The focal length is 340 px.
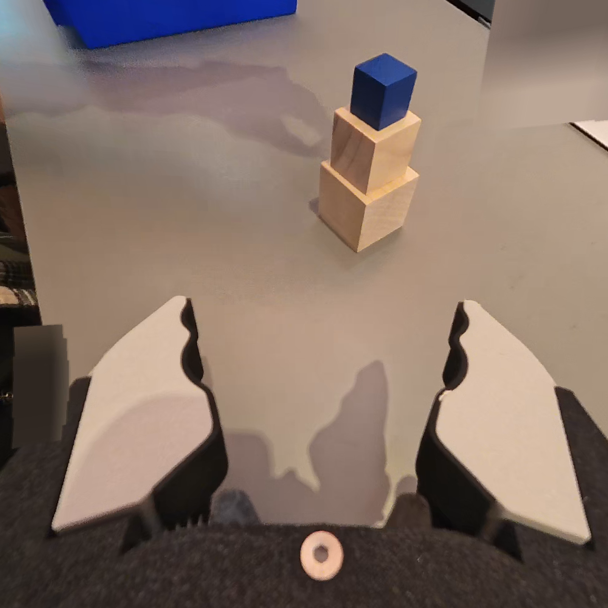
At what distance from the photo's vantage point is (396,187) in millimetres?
236

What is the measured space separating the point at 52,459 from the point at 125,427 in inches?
0.50

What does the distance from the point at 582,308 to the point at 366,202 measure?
0.180 m

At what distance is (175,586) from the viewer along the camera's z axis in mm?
45

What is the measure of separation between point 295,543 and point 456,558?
23 millimetres

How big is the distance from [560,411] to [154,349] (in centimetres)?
10.3

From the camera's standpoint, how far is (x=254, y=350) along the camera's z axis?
9.00 inches

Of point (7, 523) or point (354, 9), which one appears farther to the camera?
point (354, 9)

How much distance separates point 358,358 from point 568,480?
0.166 metres

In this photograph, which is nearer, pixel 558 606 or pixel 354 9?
pixel 558 606

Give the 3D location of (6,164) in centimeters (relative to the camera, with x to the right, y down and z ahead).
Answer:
(-31.6, -14.8, 39.2)

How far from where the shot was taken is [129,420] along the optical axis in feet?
0.245

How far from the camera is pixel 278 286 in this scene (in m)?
0.255

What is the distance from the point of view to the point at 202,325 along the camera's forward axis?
0.785ft

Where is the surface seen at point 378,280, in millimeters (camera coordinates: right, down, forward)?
(57, -18, 257)

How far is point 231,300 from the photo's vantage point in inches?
9.81

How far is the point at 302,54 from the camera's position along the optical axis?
1.392 ft

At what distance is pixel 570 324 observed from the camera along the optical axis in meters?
0.235

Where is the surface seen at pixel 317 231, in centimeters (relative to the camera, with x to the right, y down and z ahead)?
(1.2, -5.9, 28.2)

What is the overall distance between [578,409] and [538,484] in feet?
0.086
